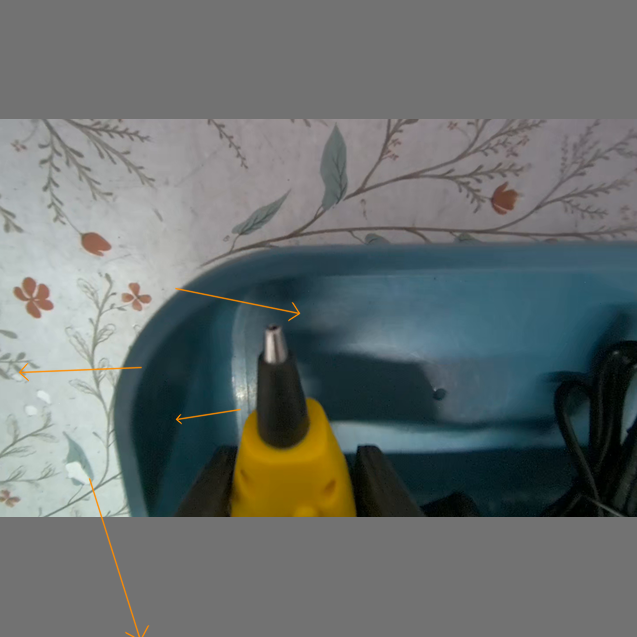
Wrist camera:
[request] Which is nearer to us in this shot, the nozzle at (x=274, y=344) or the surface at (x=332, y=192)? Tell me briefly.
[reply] The nozzle at (x=274, y=344) is closest.
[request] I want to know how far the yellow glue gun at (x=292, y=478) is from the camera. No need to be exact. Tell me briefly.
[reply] 7 cm from the camera.
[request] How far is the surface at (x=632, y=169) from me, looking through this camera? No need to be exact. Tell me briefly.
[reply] It's 12 cm away.
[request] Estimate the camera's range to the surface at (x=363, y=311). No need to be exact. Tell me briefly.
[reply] Approximately 13 cm.
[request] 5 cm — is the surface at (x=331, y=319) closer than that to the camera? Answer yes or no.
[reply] no
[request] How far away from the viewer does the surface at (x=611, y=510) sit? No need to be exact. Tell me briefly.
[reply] Approximately 13 cm.
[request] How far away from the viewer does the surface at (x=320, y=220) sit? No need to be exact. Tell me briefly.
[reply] It's roughly 12 cm from the lens.
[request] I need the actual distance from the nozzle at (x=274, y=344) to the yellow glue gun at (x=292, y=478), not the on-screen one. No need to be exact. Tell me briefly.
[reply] Around 3 cm.
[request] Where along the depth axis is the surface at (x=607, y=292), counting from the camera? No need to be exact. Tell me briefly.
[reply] I'd estimate 13 cm.
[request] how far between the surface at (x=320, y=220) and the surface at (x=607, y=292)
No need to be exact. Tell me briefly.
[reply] I'd say 13 cm.
